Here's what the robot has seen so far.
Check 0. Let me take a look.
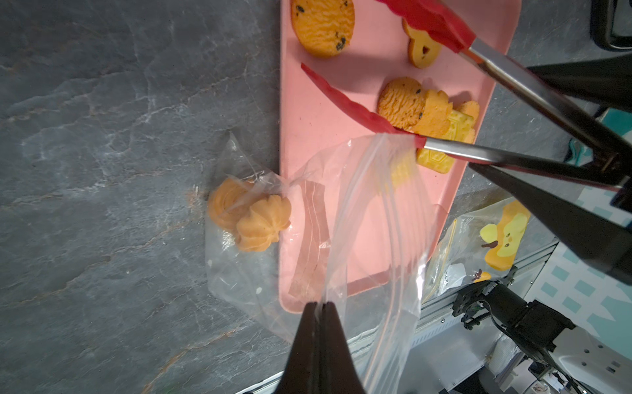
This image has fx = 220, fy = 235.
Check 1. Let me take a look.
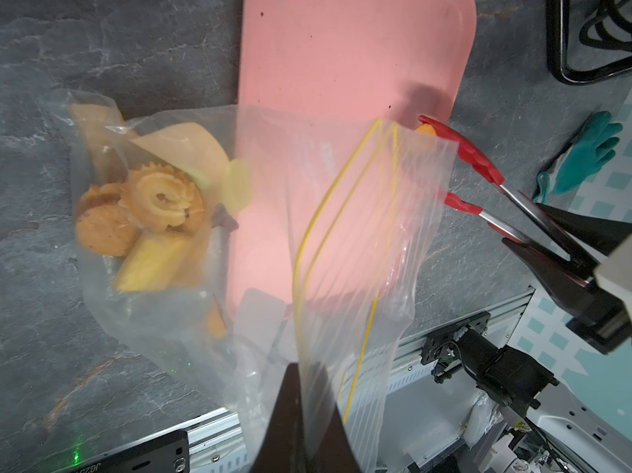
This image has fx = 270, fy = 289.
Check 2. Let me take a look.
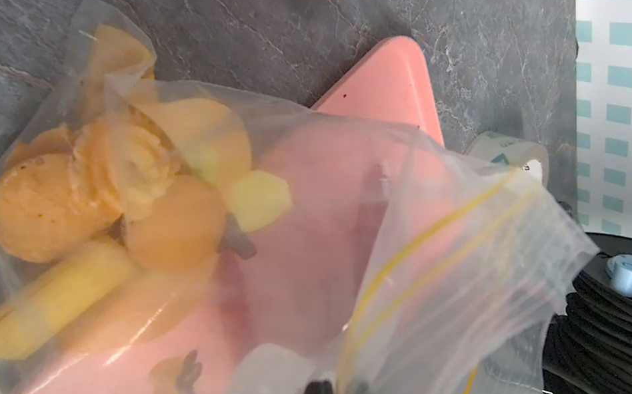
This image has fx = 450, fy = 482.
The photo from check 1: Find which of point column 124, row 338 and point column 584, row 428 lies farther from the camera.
Point column 584, row 428

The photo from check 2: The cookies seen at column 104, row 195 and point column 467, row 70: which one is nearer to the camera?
The cookies seen at column 104, row 195

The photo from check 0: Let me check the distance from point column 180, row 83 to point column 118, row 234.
4.1 inches

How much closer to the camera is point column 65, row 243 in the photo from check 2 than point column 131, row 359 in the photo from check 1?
2.1 inches

